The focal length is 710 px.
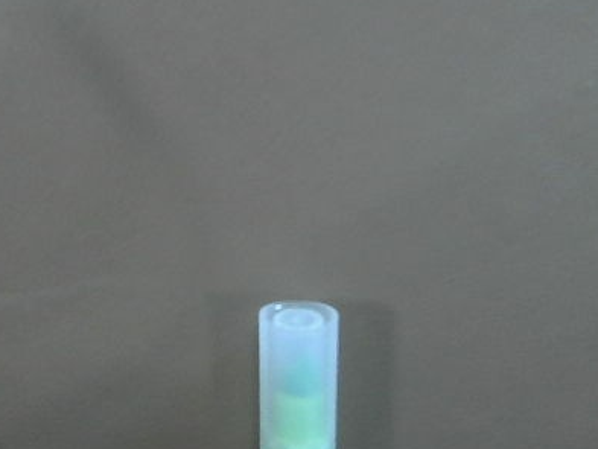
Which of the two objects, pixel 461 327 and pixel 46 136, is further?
pixel 461 327

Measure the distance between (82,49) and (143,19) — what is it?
1.5 cm

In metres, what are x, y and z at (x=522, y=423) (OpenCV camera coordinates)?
(0.054, 0.048, 0.180)

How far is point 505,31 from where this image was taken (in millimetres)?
158

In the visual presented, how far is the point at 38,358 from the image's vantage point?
161mm

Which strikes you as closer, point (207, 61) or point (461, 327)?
point (207, 61)

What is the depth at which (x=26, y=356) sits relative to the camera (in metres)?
0.16

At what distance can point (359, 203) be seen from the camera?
162 millimetres

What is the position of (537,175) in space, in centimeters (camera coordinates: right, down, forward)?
(5.5, -1.1, 16.6)

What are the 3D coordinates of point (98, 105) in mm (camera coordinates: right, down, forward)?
(-44, -26, 150)

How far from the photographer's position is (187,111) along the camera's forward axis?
153 millimetres

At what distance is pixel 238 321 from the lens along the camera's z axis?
6.49 inches

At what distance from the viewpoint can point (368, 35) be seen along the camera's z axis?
0.15 meters

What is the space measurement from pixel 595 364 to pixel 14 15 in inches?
6.16

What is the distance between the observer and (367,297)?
16.8 centimetres

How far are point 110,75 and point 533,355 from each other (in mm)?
119

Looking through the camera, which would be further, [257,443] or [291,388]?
[257,443]

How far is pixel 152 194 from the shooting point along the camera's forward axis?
0.16 m

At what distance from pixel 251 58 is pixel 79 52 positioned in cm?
3.7

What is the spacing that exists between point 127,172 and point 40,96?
0.03 m

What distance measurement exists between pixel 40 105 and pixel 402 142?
0.264ft
